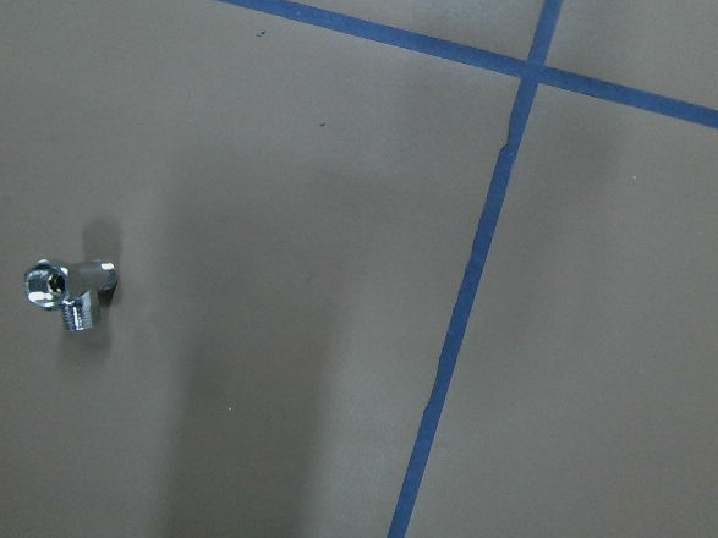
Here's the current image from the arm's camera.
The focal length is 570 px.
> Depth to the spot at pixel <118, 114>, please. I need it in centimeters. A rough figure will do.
The spot at pixel <118, 114> sits about 34cm away.
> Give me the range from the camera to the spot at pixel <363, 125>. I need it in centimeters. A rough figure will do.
33cm from the camera.
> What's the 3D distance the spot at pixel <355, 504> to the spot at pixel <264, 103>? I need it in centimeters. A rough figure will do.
Looks like 25cm.
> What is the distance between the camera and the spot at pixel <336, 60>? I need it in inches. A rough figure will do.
Roughly 13in.
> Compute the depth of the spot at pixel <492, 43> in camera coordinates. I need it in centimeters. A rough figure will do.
Looks like 33cm.
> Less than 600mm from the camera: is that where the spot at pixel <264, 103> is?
Yes.
